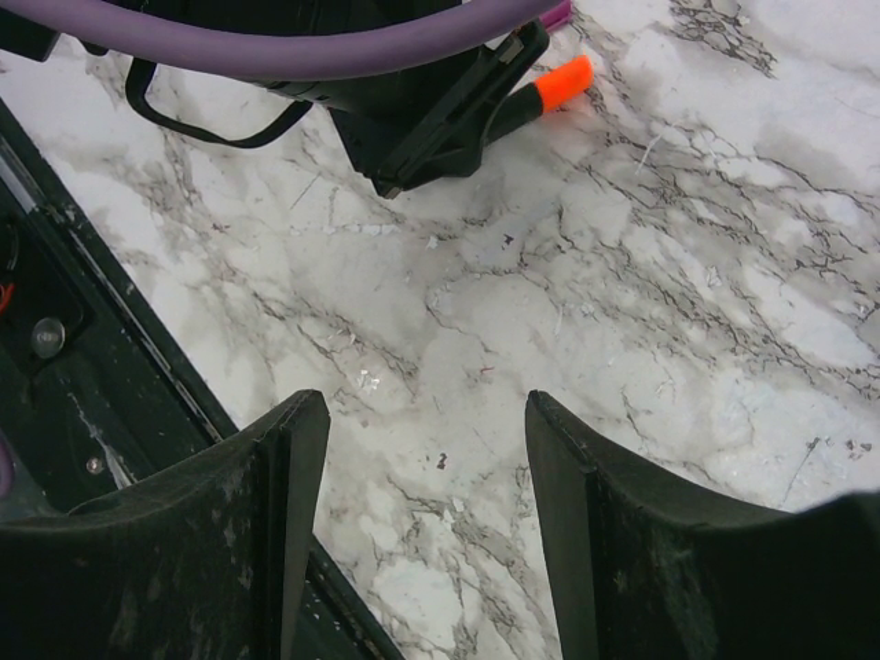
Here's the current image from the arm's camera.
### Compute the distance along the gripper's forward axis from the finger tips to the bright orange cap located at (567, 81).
The bright orange cap located at (567, 81): 9 inches.

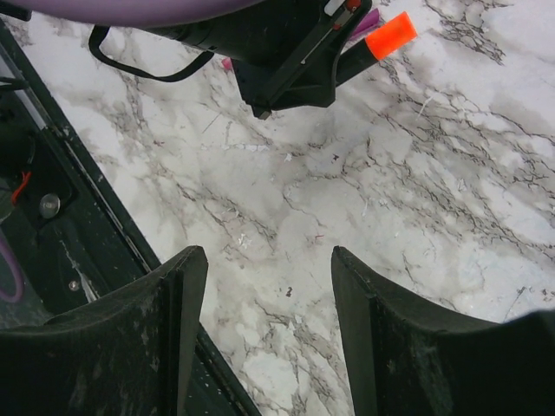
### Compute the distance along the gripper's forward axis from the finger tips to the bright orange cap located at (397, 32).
The bright orange cap located at (397, 32): 7 inches.

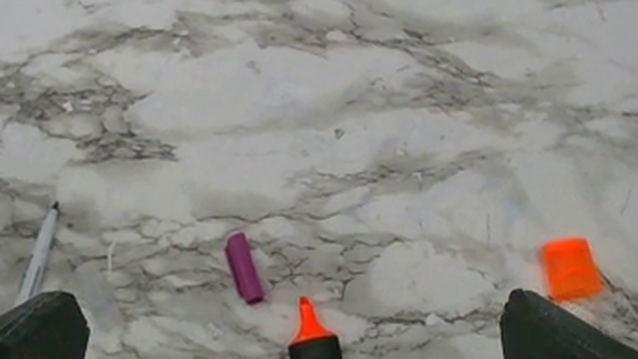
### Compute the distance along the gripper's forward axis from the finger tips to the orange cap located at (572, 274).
The orange cap located at (572, 274): 6 inches.

